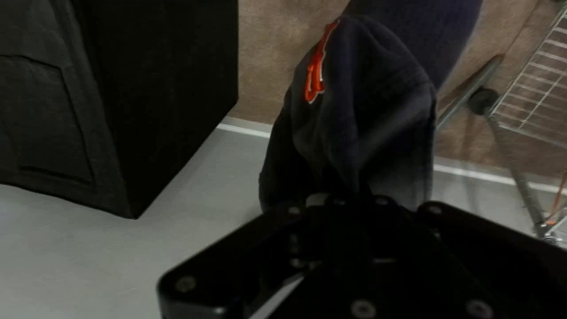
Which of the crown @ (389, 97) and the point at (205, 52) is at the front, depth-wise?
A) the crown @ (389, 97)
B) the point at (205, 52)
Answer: A) the crown @ (389, 97)
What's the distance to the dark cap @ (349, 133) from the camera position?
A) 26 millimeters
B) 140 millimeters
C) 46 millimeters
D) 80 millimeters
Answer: B) 140 millimeters
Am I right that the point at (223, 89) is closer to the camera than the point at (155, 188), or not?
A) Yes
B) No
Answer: B) No
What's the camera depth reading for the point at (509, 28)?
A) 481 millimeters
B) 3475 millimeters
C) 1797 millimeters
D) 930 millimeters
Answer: D) 930 millimeters
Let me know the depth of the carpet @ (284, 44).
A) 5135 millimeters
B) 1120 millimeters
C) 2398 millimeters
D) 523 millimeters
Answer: B) 1120 millimeters
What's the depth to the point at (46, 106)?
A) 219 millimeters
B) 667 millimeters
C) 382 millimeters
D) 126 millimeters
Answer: B) 667 millimeters
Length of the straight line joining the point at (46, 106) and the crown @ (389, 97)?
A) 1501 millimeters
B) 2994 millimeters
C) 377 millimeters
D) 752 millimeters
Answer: D) 752 millimeters
